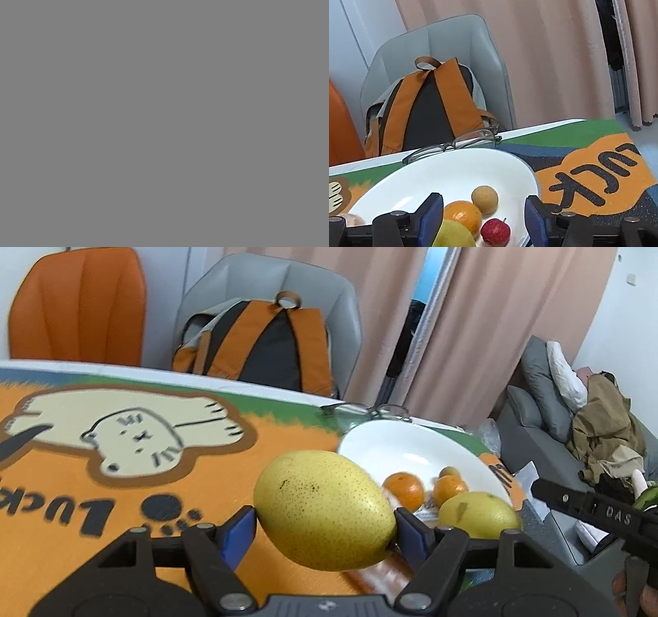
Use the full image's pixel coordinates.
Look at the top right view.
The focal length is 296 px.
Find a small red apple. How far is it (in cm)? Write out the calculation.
Pixel: (495, 232)
Opposite edges: (483, 223), (508, 242)
Size in pixels = √((508 - 483)² + (242 - 223)²) = 31 px
Actual size ≈ 2.5 cm
Distance from the camera = focal length · actual size / size in pixels = 296 · 2.5 / 31 = 23.9 cm
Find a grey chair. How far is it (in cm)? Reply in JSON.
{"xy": [442, 47], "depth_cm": 80.2}
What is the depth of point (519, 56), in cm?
143.2
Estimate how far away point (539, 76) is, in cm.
146.1
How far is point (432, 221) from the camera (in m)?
0.11
